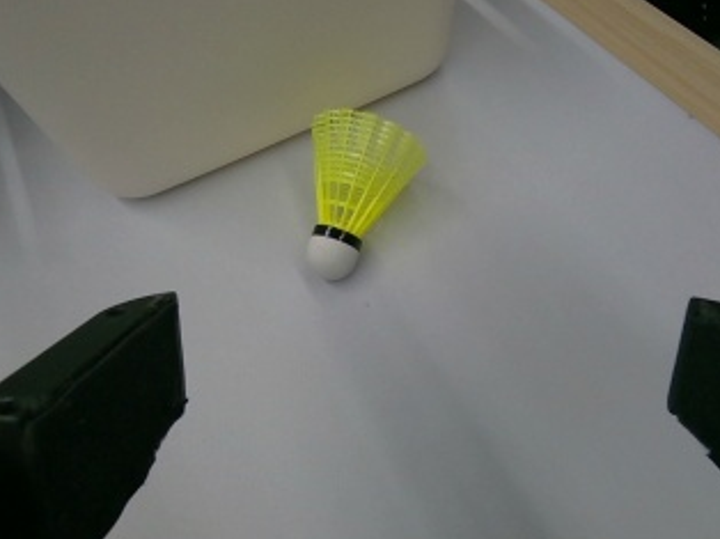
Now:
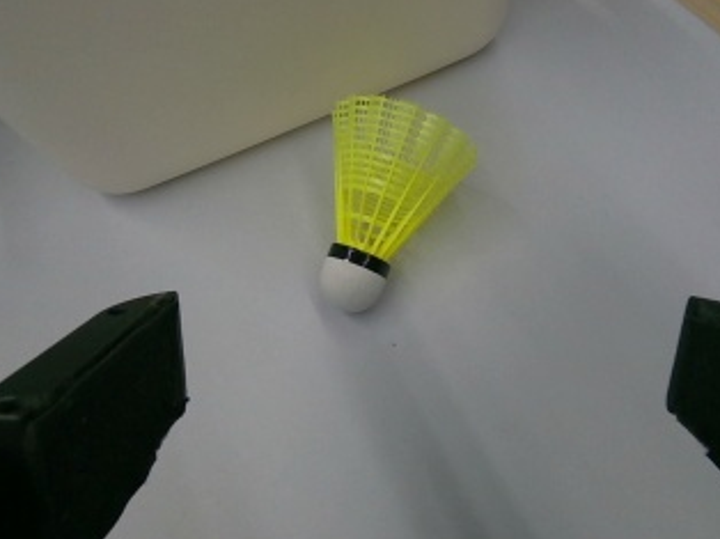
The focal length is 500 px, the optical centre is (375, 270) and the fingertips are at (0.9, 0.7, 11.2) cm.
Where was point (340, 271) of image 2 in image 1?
[322, 245]
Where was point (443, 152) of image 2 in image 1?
[399, 150]
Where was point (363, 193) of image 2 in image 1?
[338, 184]
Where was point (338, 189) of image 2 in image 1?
[318, 183]
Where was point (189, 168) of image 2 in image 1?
[193, 176]
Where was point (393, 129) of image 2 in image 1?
[359, 134]
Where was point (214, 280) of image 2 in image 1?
[218, 268]
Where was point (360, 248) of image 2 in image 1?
[337, 226]
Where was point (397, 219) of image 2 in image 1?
[365, 203]
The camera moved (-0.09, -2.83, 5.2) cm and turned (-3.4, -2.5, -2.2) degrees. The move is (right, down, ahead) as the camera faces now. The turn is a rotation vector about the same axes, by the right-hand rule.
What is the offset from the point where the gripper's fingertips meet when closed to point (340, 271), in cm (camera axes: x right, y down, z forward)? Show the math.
Same point in image 1: (322, 245)
Lens distortion: small
Without the rotation = (322, 245) rotated by (3.4, 2.5, 2.2) degrees = (345, 214)
Disparity in y = 214 - 271 = -57 px
Pixels from centre = 214 - 270 = -56 px
Depth = (focal length × move down - pixels from centre × move ahead) / disparity = (500 × (-2.83) - (-56) × 5.2) / (-57) = (-1415 - (-291.2)) / (-57) = -1123.8 / (-57) = 19.7 cm
Right of the camera = (x - centre x) × depth / focal length = (340 - 375) × 19.7 / 500 = -1.4 cm
Down from the camera = (y - centre y) × depth / focal length = (271 - 270) × 19.7 / 500 = 0.0 cm
Offset = (right, down, depth) - fingertips = (-1.4, 0.0, 19.7) - (0.9, 0.7, 11.2) = (-2.3, -0.7, 8.5) cm
Between the fingers? no
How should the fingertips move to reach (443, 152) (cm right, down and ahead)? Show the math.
Same point in image 1: (399, 150)
Lens distortion: small
Without the rotation = (399, 150) rotated by (3.4, 2.5, 2.2) degrees = (427, 119)
Disparity in y = 119 - 152 = -33 px
Pixels from centre = 119 - 270 = -151 px
Depth = (focal length × move down - pixels from centre × move ahead) / disparity = (500 × (-2.83) - (-151) × 5.2) / (-33) = (-1415 - (-785.2)) / (-33) = -629.8 / (-33) = 19.1 cm
Right of the camera = (x - centre x) × depth / focal length = (443 - 375) × 19.1 / 500 = 2.6 cm
Down from the camera = (y - centre y) × depth / focal length = (152 - 270) × 19.1 / 500 = -4.5 cm
Offset = (right, down, depth) - fingertips = (2.6, -4.5, 19.1) - (0.9, 0.7, 11.2) = (1.7, -5.2, 7.9) cm
Between the fingers? no
